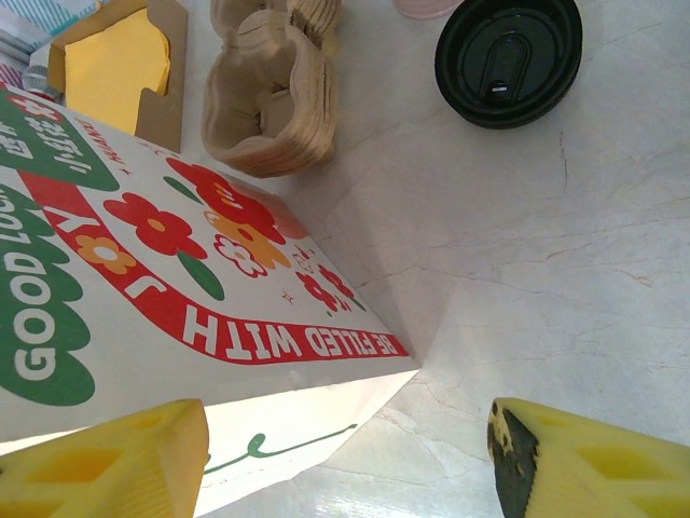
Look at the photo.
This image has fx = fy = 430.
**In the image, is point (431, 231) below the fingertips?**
No

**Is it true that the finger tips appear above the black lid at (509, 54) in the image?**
No

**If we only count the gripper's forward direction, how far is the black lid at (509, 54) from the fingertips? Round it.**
About 10 inches

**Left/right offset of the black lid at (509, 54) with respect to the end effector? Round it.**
Right by 4 inches

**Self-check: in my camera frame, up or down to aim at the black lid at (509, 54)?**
Up

